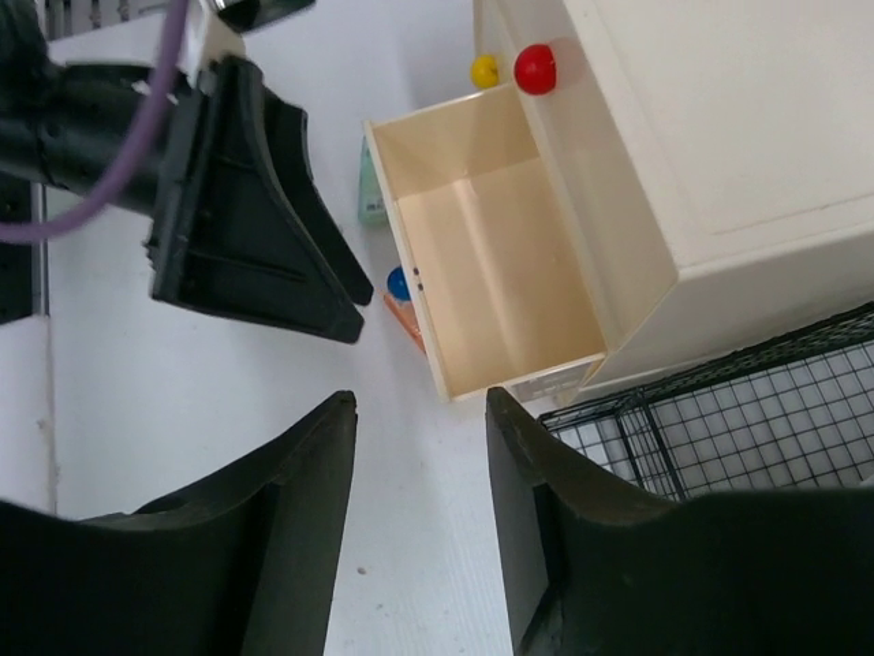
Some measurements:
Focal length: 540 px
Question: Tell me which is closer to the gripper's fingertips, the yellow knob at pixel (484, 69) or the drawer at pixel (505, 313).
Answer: drawer

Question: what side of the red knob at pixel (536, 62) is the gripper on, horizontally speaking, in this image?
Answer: left

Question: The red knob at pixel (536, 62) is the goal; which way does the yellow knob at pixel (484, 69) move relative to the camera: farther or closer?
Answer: closer

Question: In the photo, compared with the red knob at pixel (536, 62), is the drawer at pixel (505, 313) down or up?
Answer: down

